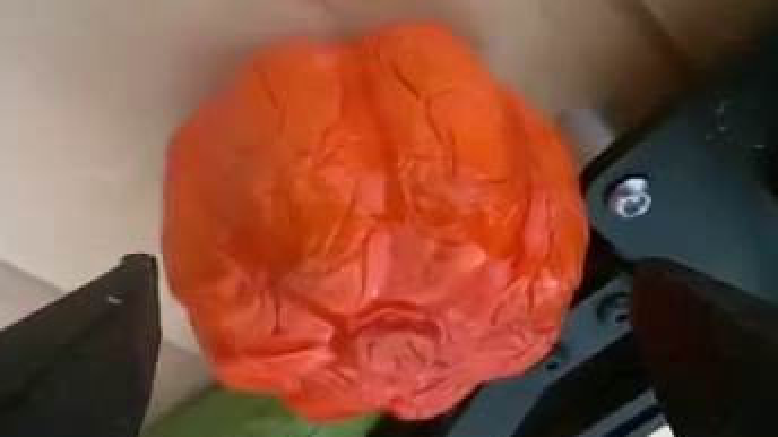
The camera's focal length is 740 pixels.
Prompt: How big is the gap between the gripper tips and the wrinkled orange pepper-like fruit?
Response: 11 mm.

